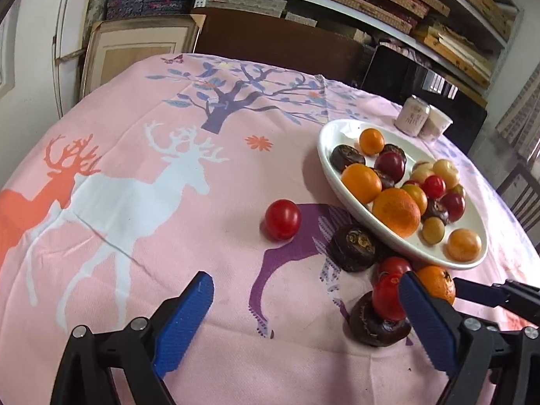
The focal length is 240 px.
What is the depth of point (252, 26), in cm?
88.8
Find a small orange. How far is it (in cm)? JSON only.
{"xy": [394, 206], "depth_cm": 19.3}
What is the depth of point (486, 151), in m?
1.35
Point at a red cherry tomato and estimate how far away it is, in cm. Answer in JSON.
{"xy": [284, 217], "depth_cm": 17.6}
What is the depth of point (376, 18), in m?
0.93
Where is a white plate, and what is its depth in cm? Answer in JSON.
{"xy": [338, 132], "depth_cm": 30.4}
